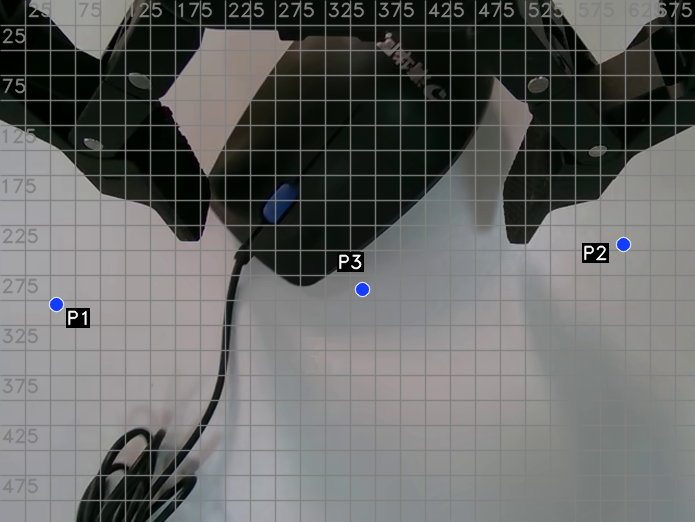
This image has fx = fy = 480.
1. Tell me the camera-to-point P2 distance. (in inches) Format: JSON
{"estimate_in": 6.1}
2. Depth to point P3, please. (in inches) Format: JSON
{"estimate_in": 6.7}
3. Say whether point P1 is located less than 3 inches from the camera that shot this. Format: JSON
{"estimate": false}
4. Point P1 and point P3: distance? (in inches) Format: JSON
{"estimate_in": 4.7}
